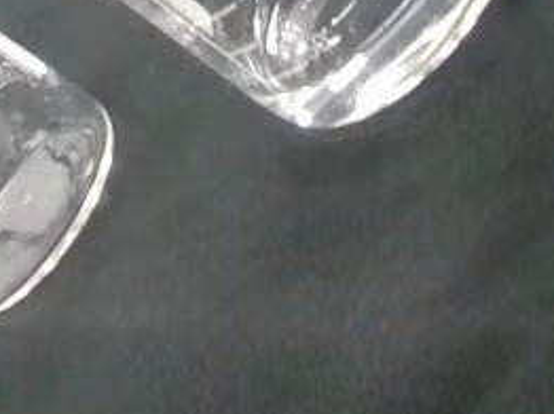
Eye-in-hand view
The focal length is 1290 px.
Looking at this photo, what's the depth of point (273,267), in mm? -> 230 mm
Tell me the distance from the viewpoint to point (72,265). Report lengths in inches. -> 11.4 in
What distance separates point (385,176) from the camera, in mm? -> 220 mm
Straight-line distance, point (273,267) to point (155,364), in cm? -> 3.1 cm
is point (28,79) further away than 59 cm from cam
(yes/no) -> no
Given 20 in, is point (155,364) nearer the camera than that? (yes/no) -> yes
